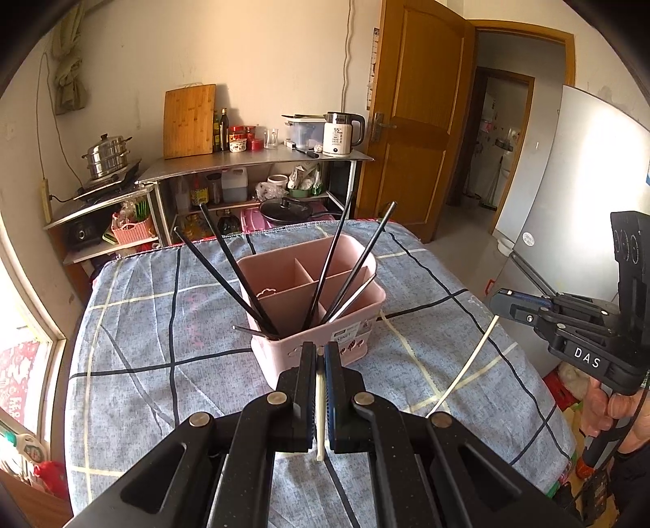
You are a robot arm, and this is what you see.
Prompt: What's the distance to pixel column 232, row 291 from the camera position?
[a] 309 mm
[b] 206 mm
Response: [b]

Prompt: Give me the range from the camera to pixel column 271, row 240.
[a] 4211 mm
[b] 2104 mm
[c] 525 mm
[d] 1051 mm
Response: [c]

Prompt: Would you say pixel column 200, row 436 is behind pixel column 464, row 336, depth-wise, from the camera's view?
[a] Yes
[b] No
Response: [b]

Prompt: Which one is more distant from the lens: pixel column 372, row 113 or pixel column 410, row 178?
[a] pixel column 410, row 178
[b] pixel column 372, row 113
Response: [a]

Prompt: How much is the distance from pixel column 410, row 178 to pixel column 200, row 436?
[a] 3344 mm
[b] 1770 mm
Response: [b]

